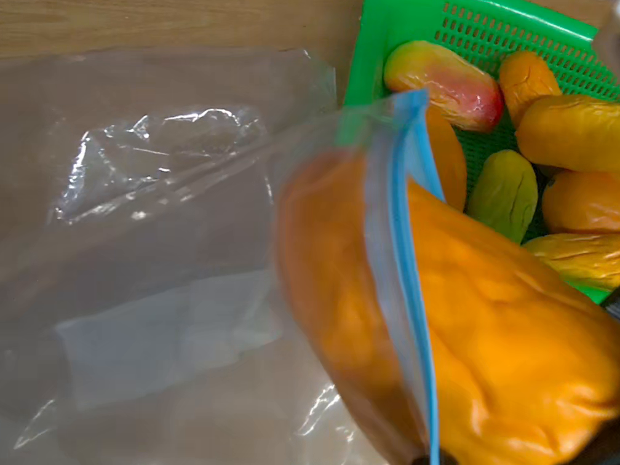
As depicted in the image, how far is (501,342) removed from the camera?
0.295 feet

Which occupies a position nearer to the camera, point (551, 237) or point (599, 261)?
point (599, 261)

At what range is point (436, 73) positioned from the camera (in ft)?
1.072

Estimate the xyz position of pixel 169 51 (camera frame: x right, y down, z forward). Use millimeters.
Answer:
(-108, -139, 390)

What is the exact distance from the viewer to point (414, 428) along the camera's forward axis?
3.79 inches

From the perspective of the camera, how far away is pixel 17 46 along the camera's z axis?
381mm

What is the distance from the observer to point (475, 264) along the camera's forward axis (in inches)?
3.95

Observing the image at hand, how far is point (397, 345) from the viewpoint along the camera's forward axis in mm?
100

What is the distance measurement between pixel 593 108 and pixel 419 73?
138mm

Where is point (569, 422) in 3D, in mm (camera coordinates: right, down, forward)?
(59, 41, 82)

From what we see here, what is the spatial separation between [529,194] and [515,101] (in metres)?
0.087

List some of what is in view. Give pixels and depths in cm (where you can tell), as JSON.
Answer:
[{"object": "clear zip-top bag", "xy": [128, 263]}, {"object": "orange mango", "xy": [511, 365], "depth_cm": 8.8}]

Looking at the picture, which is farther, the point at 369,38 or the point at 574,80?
the point at 574,80

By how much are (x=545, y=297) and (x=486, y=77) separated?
30.8 cm

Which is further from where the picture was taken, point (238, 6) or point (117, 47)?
point (238, 6)

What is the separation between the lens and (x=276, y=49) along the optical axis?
0.401m

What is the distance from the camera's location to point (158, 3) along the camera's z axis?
414 millimetres
